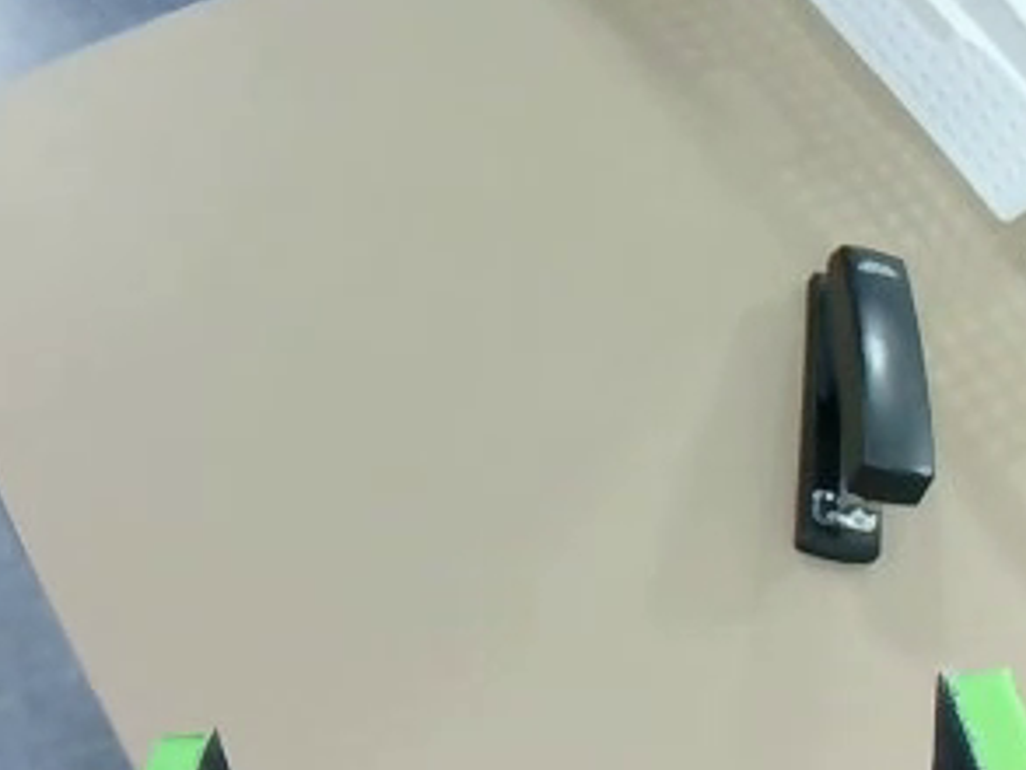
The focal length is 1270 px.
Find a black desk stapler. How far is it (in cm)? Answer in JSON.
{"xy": [870, 421], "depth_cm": 42.1}
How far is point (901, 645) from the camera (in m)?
0.446
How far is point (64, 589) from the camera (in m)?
0.415
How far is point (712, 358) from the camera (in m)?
0.489
